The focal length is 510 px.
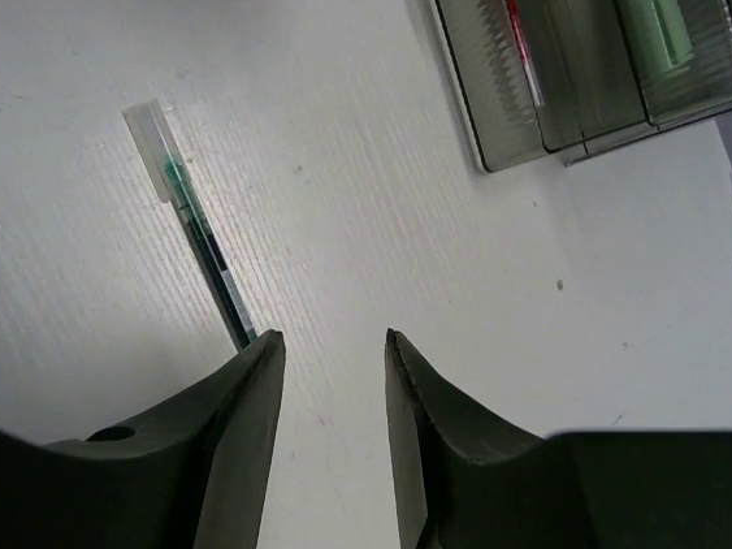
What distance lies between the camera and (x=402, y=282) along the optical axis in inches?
11.16

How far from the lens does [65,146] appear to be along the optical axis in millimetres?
215

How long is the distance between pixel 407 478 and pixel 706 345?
0.40 m

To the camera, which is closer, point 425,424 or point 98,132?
point 425,424

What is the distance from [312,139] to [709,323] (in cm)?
34.7

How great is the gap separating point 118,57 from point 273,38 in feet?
0.25

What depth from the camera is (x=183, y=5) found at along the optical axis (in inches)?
9.53

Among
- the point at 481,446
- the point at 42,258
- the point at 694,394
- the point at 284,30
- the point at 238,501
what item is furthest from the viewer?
the point at 694,394

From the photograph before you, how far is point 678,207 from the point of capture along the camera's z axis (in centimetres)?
39.7

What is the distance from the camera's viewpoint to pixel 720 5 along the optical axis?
0.25m

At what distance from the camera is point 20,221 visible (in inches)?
8.10

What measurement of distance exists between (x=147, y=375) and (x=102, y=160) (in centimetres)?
9.7

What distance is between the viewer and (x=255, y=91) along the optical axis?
0.26 m

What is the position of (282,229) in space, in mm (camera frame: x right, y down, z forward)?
(-42, -22, 255)

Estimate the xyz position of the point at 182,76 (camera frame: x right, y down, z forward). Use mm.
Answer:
(-87, -94, 239)

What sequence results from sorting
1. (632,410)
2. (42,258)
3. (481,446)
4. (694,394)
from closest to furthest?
1. (481,446)
2. (42,258)
3. (632,410)
4. (694,394)

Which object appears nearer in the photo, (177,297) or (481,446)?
(481,446)

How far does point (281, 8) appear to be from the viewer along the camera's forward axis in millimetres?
264

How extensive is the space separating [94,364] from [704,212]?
17.51 inches

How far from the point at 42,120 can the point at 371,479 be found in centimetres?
22.9

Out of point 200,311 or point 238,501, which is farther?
point 200,311

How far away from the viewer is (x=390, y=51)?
29.1cm

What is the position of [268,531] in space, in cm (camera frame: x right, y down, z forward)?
(-4.7, 12.4, 24.0)
